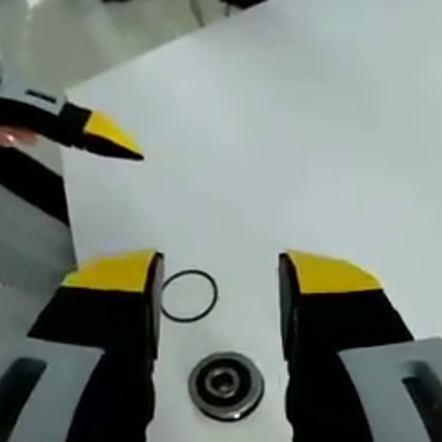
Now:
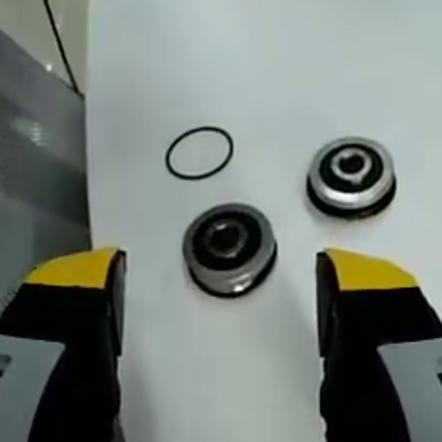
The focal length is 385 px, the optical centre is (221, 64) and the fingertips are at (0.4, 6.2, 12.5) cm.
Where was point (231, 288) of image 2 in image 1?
[232, 415]
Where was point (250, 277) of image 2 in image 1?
[246, 407]
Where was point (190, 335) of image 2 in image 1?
out of view
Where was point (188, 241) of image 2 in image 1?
[192, 381]
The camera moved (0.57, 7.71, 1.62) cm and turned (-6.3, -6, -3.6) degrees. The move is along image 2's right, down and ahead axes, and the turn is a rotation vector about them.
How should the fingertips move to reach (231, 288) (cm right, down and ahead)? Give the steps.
Same point in image 1: (232, 415)
Lens distortion: too large to triangulate
Depth ≈ 14.3 cm
Right of the camera ≈ 0.4 cm
Down from the camera ≈ 9.4 cm
Offset = (right, down, depth) − fingertips = (0.4, 9.4, 14.3) − (0.4, 6.2, 12.5) = (0.0, 3.2, 1.8) cm
Is that point where the fingertips would close? no
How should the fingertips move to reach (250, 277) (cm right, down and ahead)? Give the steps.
Same point in image 1: (246, 407)
Lens distortion: too large to triangulate
Depth ≈ 14.2 cm
Right of the camera ≈ 1.2 cm
Down from the camera ≈ 8.8 cm
Offset = (right, down, depth) − fingertips = (1.2, 8.8, 14.2) − (0.4, 6.2, 12.5) = (0.8, 2.6, 1.7) cm
Is that point where the fingertips would close? no
